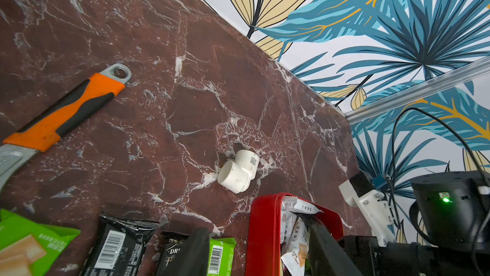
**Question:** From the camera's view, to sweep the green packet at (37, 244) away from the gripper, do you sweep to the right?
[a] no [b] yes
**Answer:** a

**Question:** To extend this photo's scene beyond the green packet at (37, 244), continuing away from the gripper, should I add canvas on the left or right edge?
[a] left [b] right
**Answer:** a

